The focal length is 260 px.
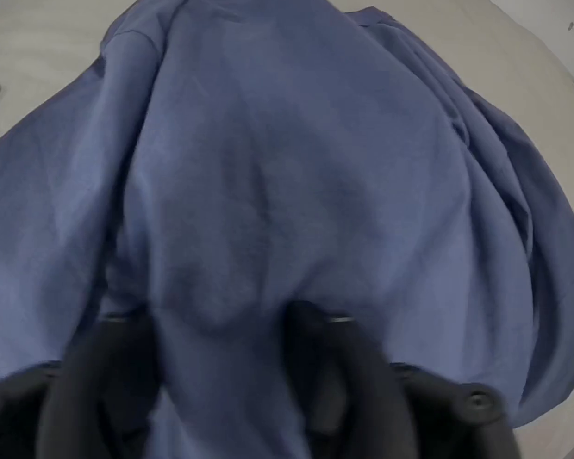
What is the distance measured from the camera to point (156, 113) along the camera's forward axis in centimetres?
12.7

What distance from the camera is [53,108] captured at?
0.13m

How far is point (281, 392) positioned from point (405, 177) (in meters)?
0.15

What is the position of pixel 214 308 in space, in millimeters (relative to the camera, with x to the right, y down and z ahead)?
(-34, 40, 124)

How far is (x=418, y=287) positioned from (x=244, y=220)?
0.12 meters

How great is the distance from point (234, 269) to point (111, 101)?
0.405ft

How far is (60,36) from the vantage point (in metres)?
0.12

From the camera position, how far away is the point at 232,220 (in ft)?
0.45

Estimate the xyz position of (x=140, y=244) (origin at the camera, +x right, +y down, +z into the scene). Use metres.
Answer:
(-0.076, 0.010, 0.123)

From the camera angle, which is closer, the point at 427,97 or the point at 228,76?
the point at 228,76

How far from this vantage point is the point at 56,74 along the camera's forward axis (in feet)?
0.37

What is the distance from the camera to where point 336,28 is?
179 mm

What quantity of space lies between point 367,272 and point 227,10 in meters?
0.25

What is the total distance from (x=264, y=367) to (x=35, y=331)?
138 millimetres

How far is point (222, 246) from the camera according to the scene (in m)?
0.13

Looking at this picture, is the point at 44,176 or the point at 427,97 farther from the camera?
the point at 427,97

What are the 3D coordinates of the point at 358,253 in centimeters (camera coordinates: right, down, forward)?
(4.4, 1.5, 15.7)

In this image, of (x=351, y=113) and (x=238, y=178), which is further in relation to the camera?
(x=351, y=113)

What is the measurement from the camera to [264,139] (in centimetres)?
15.8

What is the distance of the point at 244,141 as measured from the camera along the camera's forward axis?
0.497 ft

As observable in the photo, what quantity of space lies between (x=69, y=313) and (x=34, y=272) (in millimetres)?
36
